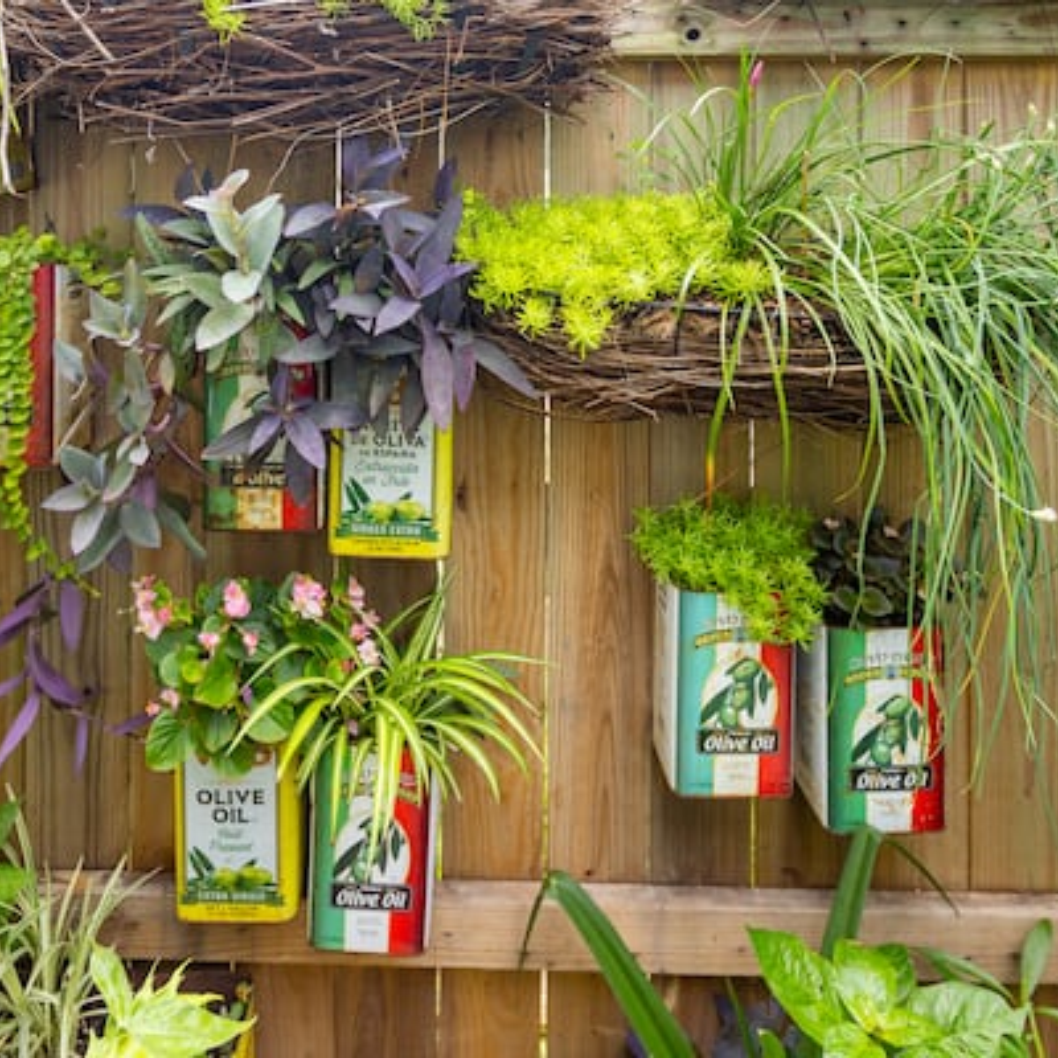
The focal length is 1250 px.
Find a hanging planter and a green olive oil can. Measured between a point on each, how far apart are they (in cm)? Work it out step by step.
Hanging planter: pixel (871, 683), depth ≈ 134.9 cm
Green olive oil can: pixel (720, 702), depth ≈ 136.9 cm
Gap across the image ≈ 16.0 cm
Depth gap = 136.9 − 134.9 = 2.0 cm
Distance = √(gap across the image² + depth gap²) = √(16.0² + 2.0²) = 16.1 cm
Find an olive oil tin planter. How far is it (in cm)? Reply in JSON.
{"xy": [366, 874], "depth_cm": 137.5}
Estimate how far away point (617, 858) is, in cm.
156.2
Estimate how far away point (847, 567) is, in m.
1.390
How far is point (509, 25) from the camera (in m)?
1.317
